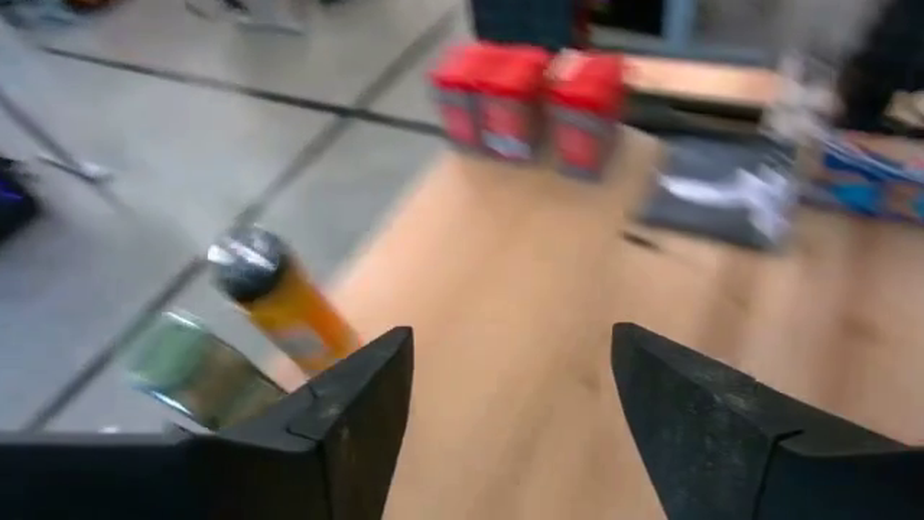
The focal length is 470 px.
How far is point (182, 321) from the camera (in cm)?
25.0
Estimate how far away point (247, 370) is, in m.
0.27
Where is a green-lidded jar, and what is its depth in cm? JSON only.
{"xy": [191, 370], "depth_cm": 24.1}
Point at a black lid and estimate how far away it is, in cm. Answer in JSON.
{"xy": [249, 259], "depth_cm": 26.5}
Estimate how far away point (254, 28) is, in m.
3.29
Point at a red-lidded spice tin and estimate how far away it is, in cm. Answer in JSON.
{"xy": [585, 74], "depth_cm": 36.3}
